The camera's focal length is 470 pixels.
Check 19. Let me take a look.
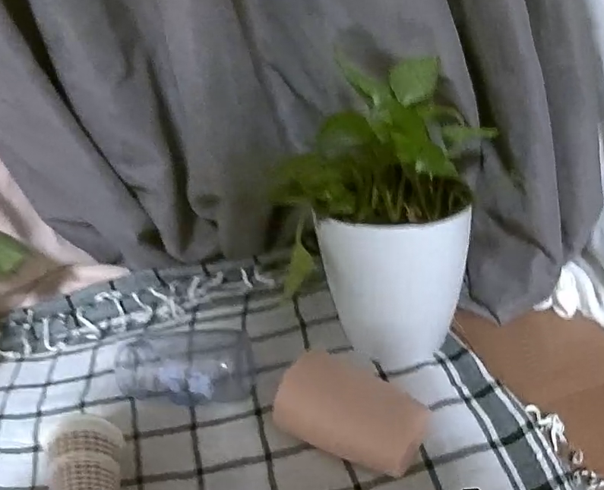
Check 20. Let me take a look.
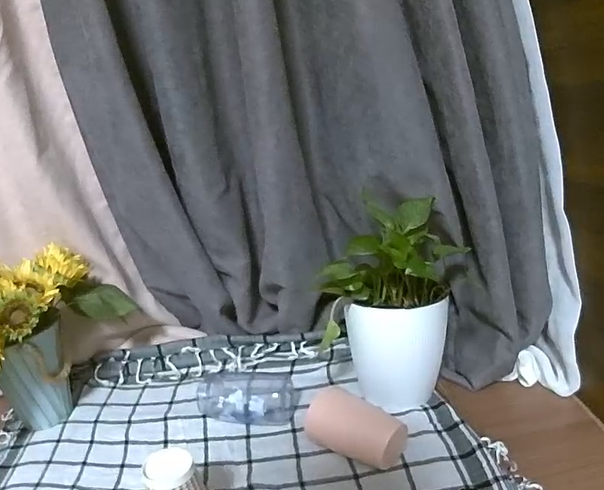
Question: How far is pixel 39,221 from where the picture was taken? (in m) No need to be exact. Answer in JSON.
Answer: {"estimate_m": 0.70}

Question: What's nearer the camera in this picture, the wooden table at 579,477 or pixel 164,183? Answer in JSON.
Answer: {"estimate": "wooden table at 579,477"}

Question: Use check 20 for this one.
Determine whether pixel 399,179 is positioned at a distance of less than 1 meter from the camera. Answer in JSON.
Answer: {"estimate": true}

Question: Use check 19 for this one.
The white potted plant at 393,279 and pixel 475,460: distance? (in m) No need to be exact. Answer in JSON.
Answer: {"estimate_m": 0.16}

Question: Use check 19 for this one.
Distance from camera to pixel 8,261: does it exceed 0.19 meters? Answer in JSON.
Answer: {"estimate": true}

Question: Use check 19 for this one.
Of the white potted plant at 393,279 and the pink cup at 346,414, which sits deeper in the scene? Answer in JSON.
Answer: {"estimate": "white potted plant"}

